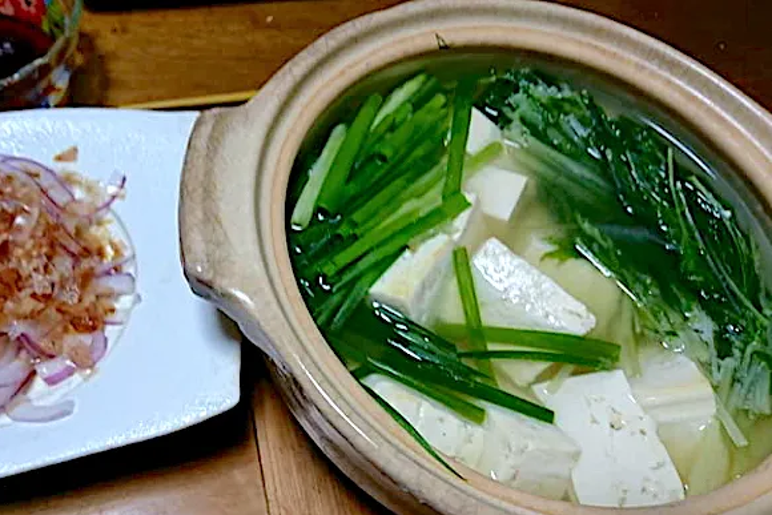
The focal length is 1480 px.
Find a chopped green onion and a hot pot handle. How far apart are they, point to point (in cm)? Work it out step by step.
Chopped green onion: at (537, 340), depth: about 55.1 cm
Hot pot handle: at (222, 217), depth: about 51.0 cm
Gap across the image: about 12.3 cm
Depth gap = 55.1 - 51.0 = 4.1 cm
Total distance = sqrt(gap across the image^2 + depth gap^2) = sqrt(12.3^2 + 4.1^2) = 13.0 cm
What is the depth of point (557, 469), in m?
0.53
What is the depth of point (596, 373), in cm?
55.2
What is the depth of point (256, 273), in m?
0.50
